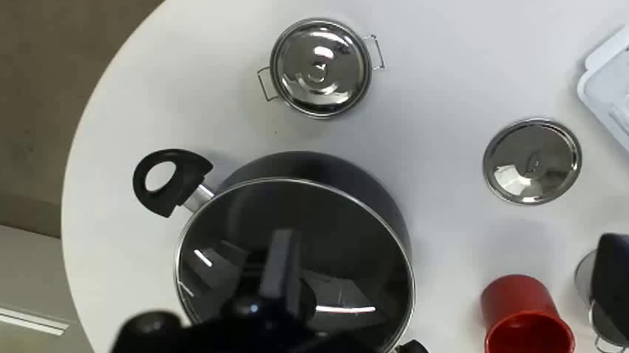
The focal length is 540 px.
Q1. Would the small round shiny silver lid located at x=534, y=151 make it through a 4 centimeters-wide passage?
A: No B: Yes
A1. A

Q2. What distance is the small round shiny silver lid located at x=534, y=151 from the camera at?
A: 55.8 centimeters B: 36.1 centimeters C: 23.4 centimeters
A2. A

